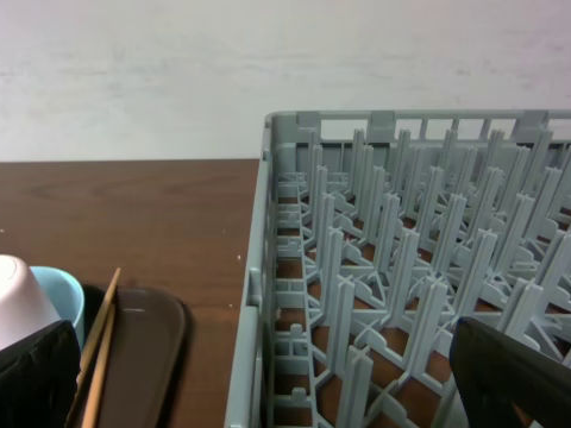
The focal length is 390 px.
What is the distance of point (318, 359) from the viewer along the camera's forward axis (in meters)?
0.274

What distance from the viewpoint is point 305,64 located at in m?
0.545

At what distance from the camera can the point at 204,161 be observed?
610 mm

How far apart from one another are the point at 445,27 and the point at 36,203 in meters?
0.594

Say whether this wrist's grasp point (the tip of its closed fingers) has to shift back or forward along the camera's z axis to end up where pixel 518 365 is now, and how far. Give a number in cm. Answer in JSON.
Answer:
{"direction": "back", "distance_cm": 1.9}

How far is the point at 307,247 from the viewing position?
39.1cm

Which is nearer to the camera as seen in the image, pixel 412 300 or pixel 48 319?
pixel 48 319

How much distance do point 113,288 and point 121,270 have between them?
1.78 inches

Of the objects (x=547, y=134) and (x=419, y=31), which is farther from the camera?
(x=419, y=31)

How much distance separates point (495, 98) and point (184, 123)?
458 mm

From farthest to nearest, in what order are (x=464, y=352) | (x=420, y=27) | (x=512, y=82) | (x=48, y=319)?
(x=512, y=82) > (x=420, y=27) > (x=48, y=319) > (x=464, y=352)

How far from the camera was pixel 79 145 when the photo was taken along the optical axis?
0.596 m

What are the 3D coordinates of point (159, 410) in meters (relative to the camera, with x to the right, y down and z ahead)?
(-0.083, 0.130, 0.248)

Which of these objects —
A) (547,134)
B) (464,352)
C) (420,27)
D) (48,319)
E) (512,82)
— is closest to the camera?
(464,352)

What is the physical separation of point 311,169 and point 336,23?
0.659 feet

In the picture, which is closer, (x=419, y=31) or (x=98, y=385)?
(x=98, y=385)

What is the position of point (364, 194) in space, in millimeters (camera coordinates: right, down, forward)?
(91, -23, 456)

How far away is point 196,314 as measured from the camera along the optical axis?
32.8 cm

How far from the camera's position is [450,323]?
30.5 centimetres

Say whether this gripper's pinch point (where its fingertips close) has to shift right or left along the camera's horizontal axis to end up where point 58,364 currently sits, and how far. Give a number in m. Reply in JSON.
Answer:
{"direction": "left", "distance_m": 0.043}

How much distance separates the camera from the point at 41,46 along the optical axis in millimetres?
519

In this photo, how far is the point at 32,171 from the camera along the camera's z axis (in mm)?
570

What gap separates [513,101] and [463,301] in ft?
1.340

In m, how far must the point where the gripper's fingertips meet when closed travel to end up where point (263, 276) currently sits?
0.142

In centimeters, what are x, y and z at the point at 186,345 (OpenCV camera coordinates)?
(-7.9, 10.4, 29.9)

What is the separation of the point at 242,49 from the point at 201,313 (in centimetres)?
37.5

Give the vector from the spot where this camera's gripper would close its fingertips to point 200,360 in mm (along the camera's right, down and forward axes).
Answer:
(-57, 77, 193)
